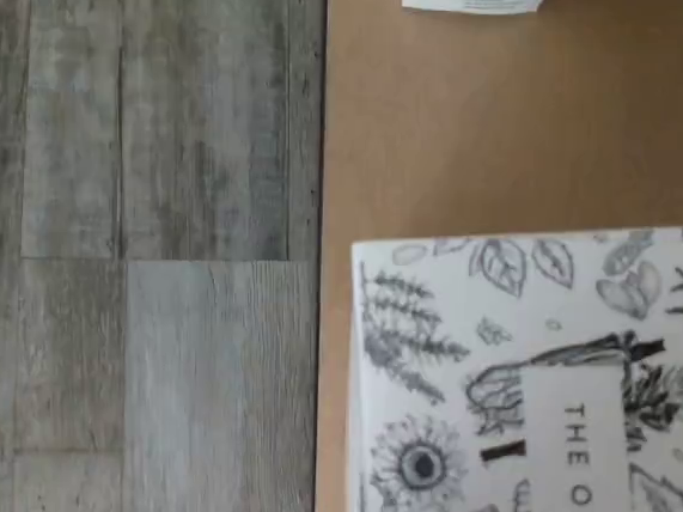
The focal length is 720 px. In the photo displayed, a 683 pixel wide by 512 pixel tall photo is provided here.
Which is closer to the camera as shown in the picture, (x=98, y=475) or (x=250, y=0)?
(x=98, y=475)

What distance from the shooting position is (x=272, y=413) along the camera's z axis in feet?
1.202

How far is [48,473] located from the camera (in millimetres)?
358

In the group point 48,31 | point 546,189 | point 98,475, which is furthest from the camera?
point 48,31

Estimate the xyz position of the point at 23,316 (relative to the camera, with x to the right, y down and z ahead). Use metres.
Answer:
(-0.160, 0.030, 0.366)

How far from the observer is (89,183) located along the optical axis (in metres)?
0.374

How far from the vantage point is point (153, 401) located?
1.194 feet

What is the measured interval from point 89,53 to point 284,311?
6.63 inches

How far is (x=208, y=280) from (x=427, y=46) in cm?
15.9

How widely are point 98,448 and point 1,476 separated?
0.159ft

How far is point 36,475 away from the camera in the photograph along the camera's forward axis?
0.357m

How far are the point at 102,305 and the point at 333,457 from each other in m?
0.151

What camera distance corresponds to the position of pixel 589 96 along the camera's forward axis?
31.0cm

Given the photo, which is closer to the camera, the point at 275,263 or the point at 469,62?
the point at 469,62

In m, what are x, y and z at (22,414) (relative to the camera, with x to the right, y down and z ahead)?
(-0.159, 0.079, 0.360)

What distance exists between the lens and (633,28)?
1.028ft

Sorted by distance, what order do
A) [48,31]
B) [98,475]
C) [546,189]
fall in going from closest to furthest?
[546,189] < [98,475] < [48,31]

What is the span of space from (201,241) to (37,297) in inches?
3.39

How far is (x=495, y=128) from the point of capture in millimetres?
307

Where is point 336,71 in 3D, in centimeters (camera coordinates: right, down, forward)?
(-0.2, -7.9, 31.0)

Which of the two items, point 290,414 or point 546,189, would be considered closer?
point 546,189

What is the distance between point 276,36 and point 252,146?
6.0 centimetres

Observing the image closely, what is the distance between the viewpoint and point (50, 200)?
37.2 centimetres
